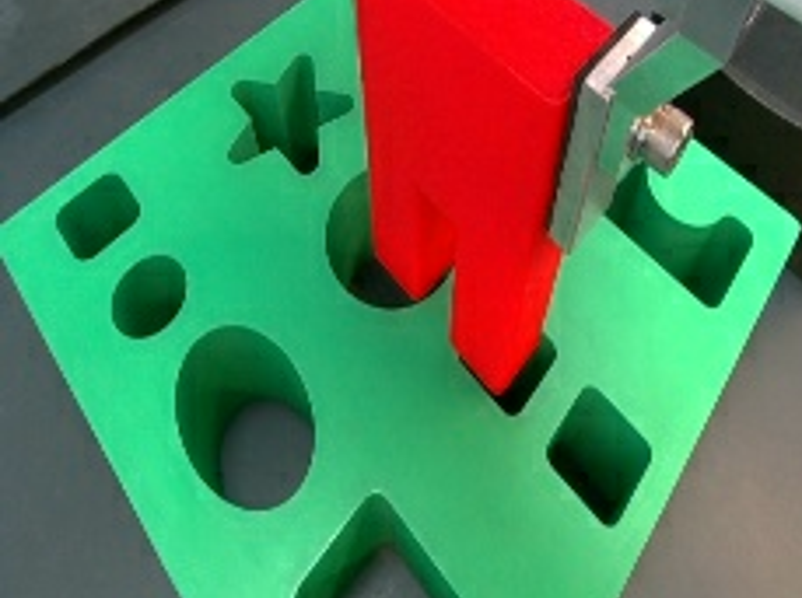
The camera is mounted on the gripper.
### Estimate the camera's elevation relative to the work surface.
It's 9.0 in up.

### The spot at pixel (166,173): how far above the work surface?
It's 1.8 in up.

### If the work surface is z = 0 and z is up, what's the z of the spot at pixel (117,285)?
Its height is 1.8 in.

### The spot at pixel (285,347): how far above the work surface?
It's 1.9 in up.

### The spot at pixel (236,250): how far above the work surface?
Its height is 1.8 in.

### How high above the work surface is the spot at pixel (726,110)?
It's 1.7 in up.

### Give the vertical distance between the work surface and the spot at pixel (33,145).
It's 0.0 in up.

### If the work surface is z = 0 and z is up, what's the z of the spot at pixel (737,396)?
Its height is 0.0 in.

